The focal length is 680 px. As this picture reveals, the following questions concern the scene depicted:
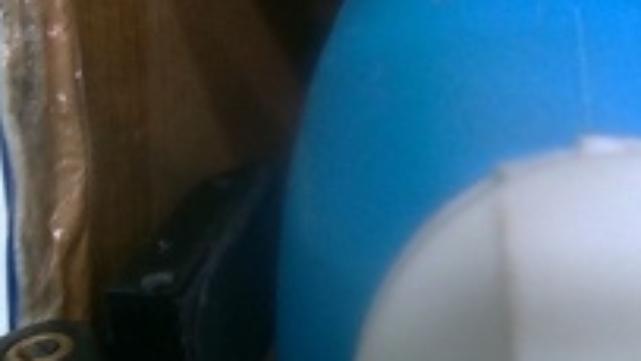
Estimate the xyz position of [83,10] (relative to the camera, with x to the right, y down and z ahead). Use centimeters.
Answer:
(-2.6, -1.9, 7.9)

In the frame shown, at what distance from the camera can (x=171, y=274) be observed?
0.07 metres

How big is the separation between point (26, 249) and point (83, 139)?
0.01m

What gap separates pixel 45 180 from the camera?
0.08 meters

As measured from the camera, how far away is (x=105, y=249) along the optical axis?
0.243 feet

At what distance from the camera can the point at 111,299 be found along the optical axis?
0.227 feet

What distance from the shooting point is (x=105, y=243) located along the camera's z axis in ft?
0.24

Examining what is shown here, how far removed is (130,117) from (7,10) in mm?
21

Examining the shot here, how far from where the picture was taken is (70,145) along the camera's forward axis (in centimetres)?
7.7

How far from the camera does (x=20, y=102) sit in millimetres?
74

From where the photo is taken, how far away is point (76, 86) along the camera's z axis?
7.7 cm

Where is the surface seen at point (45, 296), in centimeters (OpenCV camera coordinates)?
(-2.6, 1.1, 7.0)

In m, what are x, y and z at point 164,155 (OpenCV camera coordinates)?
(-0.020, -0.003, 0.091)

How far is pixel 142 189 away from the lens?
3.29 inches
